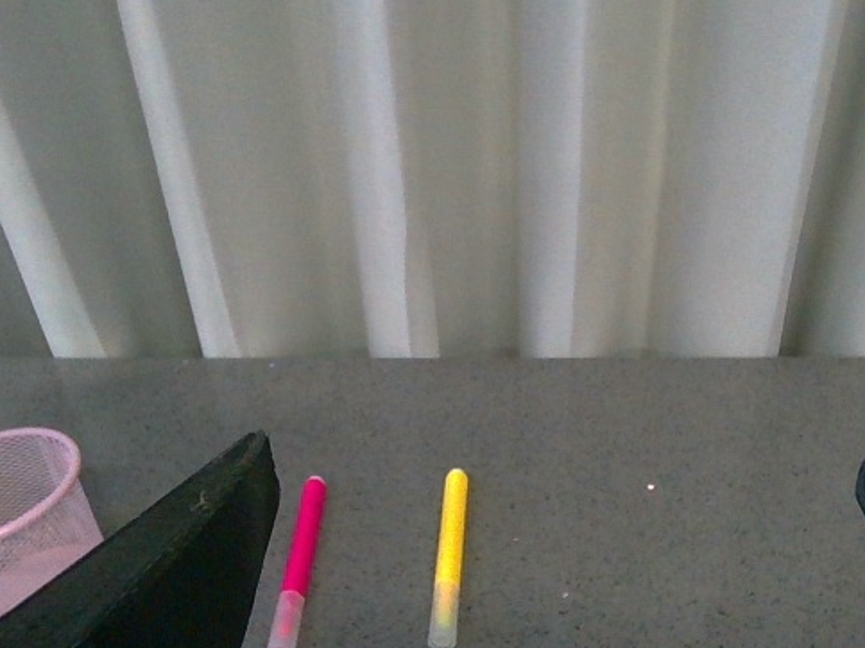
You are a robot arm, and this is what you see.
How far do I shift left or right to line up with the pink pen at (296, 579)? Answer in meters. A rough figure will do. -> 0.13 m left
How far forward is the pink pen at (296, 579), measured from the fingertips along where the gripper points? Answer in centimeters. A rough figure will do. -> 20 cm
